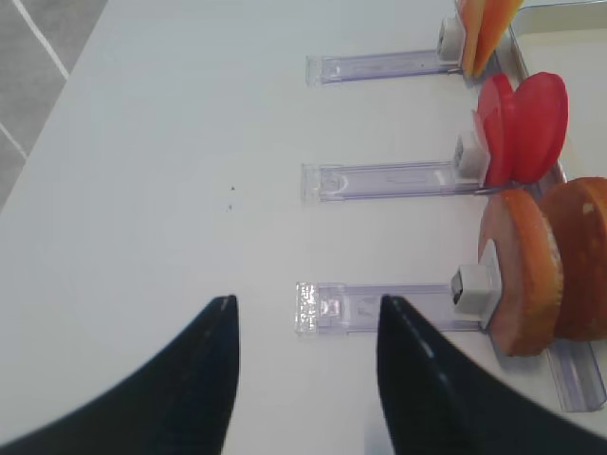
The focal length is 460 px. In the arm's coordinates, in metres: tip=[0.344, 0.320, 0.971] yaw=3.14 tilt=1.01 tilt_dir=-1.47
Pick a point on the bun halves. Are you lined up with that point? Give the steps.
Bun halves: at (545, 275)
Where the gripper would land if it went straight down: (357, 446)
Offset right in the image ≈ 0.103 m
Offset up in the image ≈ 0.057 m
Image right, in the arm's axes = (cos(yaw), sin(yaw)) = (cos(3.14), sin(3.14)) = (-1.000, 0.002)
Image up, in the arm's axes = (-sin(yaw), cos(yaw)) = (-0.002, -1.000)
Move = offset right × image right + offset up × image up = 0.103 × (-1.000, 0.002) + 0.057 × (-0.002, -1.000) = (-0.103, -0.057) m
Goal = tip + move = (0.344, 0.320) + (-0.103, -0.057) = (0.241, 0.263) m
Distance to move = √((-0.103)² + (-0.057)²) = 0.118 m
Lined up (within 0.02 m)? 0.118 ≥ 0.02, so no
